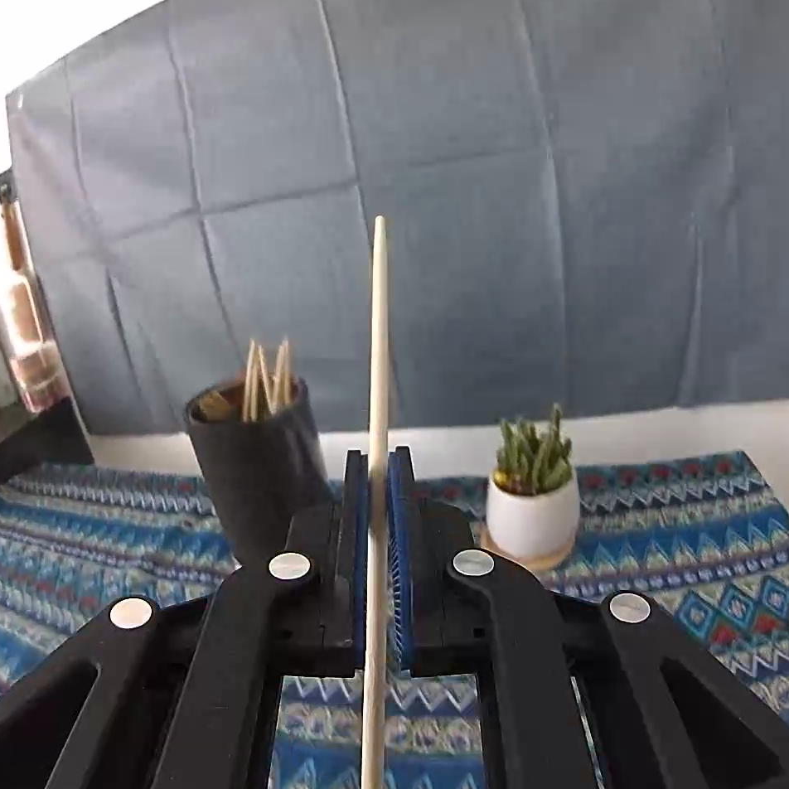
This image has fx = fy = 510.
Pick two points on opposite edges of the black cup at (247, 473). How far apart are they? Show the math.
True size ≈ 10.0 cm
Edges: (206, 484), (322, 455)
Size in the image = √((322 − 206)² + (484 − 455)²) = 120 px
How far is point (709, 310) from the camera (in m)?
0.48
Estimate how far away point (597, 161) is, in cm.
46.7
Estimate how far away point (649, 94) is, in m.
0.43
